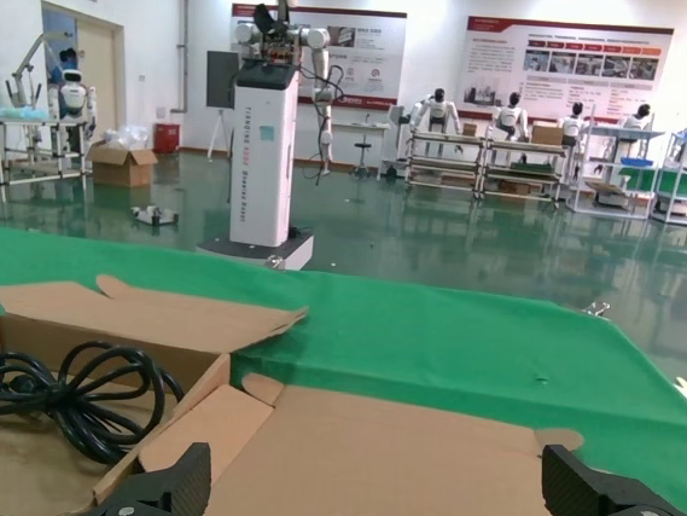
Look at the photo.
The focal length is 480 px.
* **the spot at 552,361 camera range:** 0.57 metres
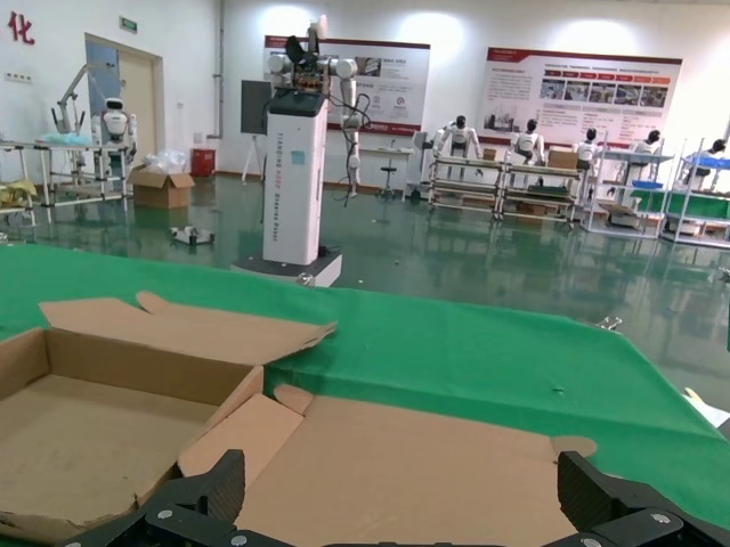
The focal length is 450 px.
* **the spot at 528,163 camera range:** 6.24 metres
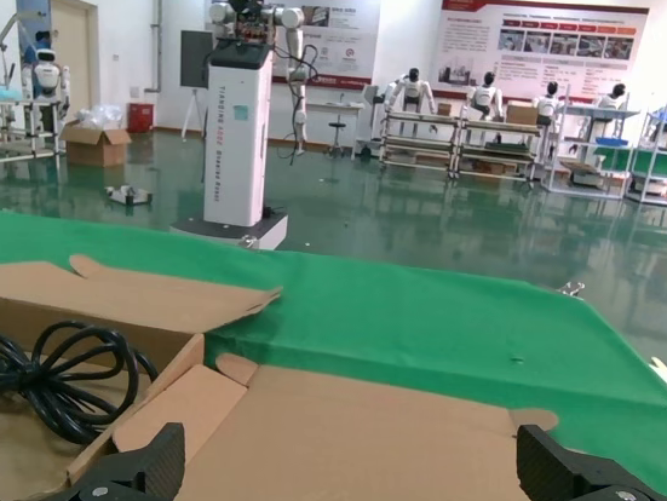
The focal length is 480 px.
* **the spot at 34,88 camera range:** 5.08 metres
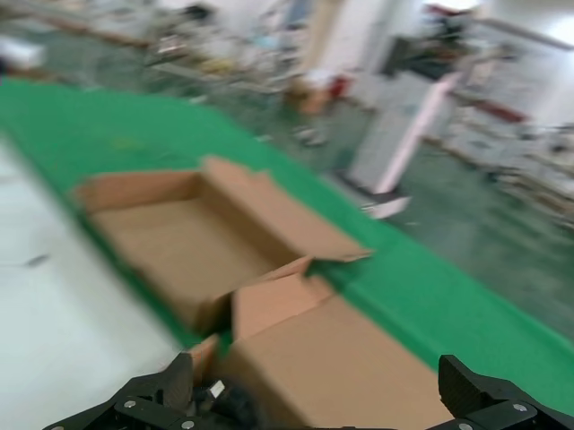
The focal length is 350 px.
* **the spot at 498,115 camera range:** 5.29 metres
